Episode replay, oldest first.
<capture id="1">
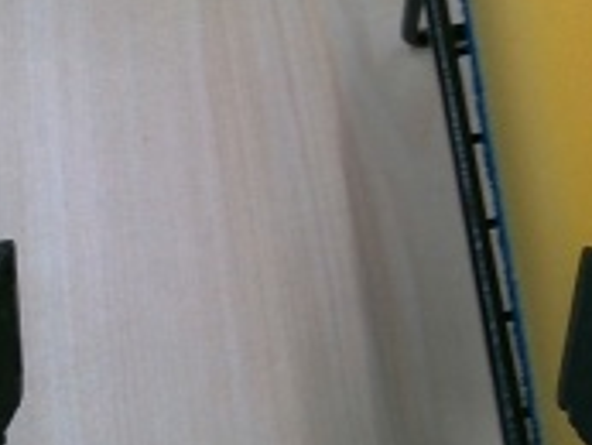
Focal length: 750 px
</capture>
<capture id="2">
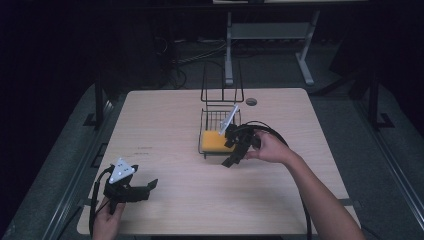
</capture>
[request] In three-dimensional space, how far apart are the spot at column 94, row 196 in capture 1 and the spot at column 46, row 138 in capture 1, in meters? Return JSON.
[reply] {"result_m": 0.021}
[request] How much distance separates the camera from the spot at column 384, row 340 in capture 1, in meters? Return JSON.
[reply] {"result_m": 0.176}
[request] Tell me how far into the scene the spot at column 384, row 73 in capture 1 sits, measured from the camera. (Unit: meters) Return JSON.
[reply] {"result_m": 0.188}
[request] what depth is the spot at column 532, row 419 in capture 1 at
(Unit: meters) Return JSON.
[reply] {"result_m": 0.129}
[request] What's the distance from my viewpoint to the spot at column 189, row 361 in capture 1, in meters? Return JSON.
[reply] {"result_m": 0.178}
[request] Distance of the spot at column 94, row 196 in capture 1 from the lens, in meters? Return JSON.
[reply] {"result_m": 0.186}
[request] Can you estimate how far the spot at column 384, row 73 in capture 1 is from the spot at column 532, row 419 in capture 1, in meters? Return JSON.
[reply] {"result_m": 0.093}
